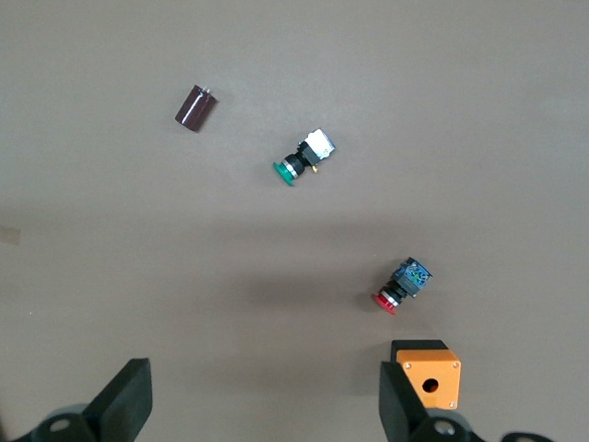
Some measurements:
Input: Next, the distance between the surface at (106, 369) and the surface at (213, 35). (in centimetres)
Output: about 49.7 cm
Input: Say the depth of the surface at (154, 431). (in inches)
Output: about 23.2 in
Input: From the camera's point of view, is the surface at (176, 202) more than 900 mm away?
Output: no
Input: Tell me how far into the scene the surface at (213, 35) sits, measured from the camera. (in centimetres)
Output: about 50.0 cm
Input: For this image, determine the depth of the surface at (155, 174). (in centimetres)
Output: about 52.8 cm
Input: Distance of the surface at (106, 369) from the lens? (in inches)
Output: about 22.6 in
